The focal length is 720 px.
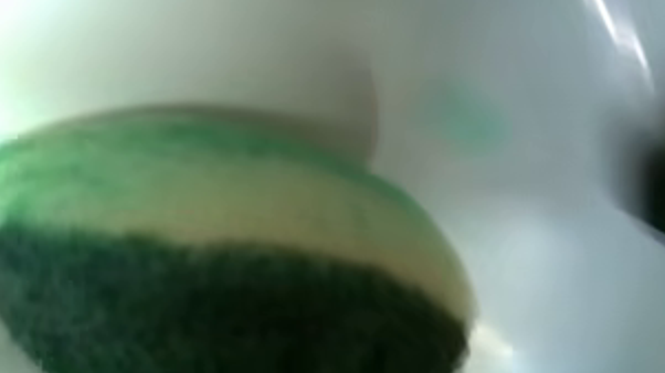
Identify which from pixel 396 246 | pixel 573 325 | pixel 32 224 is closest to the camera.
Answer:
pixel 32 224

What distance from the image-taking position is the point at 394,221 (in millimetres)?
103

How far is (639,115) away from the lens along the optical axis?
124 millimetres

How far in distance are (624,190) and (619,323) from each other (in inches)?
1.02

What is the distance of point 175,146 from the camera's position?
8.2 cm

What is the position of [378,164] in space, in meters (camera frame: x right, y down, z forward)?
(0.006, -0.003, 0.101)

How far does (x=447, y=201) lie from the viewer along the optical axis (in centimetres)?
10.9

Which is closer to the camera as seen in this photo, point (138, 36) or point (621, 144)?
point (138, 36)

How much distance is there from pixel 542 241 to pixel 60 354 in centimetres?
7.7

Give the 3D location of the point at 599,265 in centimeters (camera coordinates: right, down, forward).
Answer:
(4.4, 1.3, 12.8)

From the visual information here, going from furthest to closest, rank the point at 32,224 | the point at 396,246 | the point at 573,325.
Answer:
the point at 573,325 → the point at 396,246 → the point at 32,224

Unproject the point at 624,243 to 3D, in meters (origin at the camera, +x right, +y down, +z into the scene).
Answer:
(0.049, 0.010, 0.130)

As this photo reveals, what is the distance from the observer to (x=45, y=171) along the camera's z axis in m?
0.074

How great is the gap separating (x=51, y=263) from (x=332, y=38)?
4.3 centimetres

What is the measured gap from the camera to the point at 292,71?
0.089 meters

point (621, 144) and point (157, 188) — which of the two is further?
point (621, 144)

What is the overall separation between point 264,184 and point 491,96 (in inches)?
1.50

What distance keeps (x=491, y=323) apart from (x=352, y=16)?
0.056 meters

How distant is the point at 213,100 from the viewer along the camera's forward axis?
85 millimetres

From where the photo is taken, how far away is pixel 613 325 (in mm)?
134

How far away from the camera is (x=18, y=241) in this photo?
7.4 cm

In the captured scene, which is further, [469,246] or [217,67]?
[469,246]

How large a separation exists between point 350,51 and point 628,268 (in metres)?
0.071
